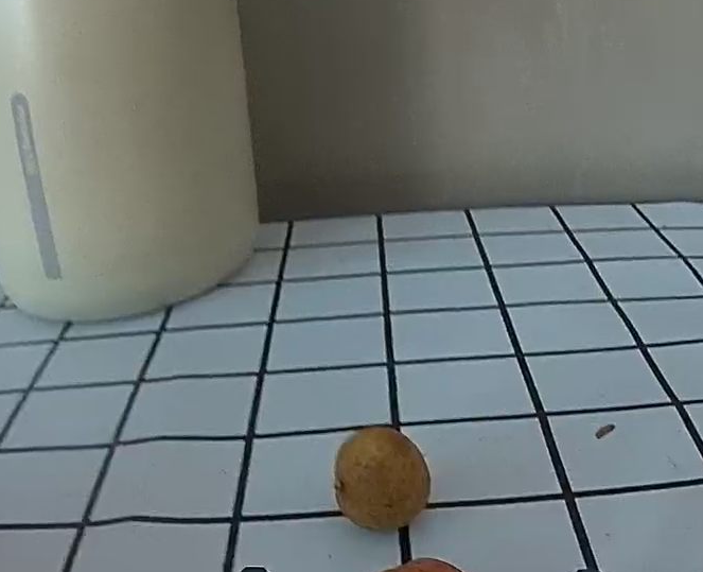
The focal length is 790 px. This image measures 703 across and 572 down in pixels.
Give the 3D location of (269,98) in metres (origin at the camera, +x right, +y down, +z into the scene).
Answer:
(-0.048, -0.110, 0.454)

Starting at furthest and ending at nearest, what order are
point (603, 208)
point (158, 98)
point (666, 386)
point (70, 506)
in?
point (603, 208)
point (158, 98)
point (666, 386)
point (70, 506)

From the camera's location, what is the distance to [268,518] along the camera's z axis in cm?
22.2

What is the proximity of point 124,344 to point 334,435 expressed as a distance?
0.391ft

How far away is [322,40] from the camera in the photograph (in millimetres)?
441

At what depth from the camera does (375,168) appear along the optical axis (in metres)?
0.47

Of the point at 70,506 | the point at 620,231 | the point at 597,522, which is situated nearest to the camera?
the point at 597,522

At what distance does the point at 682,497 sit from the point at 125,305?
0.24 meters

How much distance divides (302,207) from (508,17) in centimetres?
16.5

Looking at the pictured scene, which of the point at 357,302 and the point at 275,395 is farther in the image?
the point at 357,302

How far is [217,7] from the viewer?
13.21 inches

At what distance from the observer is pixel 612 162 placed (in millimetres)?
464

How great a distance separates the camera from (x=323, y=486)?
233 mm

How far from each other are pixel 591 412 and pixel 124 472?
0.513 ft

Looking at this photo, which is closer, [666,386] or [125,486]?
[125,486]

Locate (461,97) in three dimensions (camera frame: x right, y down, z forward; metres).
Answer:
(0.062, -0.111, 0.453)

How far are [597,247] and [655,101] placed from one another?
128 mm

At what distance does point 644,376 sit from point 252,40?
290 mm

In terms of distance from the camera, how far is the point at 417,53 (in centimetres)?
44.4

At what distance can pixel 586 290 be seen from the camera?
33.9cm

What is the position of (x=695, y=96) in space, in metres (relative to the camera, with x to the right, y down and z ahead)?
(0.206, -0.121, 0.445)

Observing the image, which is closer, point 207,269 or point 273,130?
point 207,269

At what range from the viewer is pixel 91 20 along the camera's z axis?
0.983 feet
